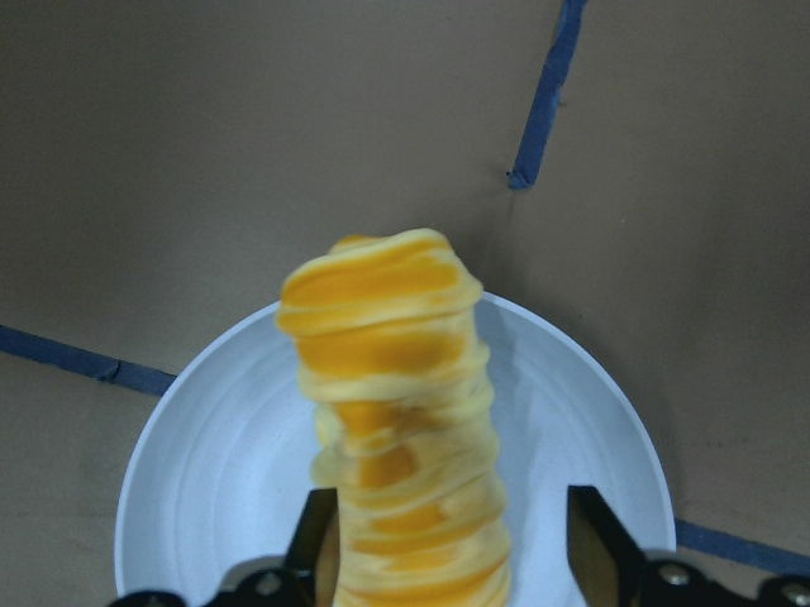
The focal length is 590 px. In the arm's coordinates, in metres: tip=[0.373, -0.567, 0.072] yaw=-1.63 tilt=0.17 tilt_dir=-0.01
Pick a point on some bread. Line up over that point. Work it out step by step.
Bread: at (399, 416)
Spot straight below the gripper: (448, 500)
Gap right in the image ≈ -0.014 m
Gap up in the image ≈ 0.025 m
Image right, in the arm's axes = (cos(yaw), sin(yaw)) = (cos(-1.63), sin(-1.63)) = (-0.059, -0.998)
Image up, in the arm's axes = (-sin(yaw), cos(yaw)) = (0.998, -0.059)
Move = gap right × image right + gap up × image up = -0.014 × (-0.059, -0.998) + 0.025 × (0.998, -0.059) = (0.026, 0.012) m
Goal = tip + move = (0.373, -0.567) + (0.026, 0.012) = (0.399, -0.555) m
Length of the move = √(0.026² + 0.012²) = 0.029 m
Lined up already (within 0.02 m)? 0.029 ≥ 0.02, so no
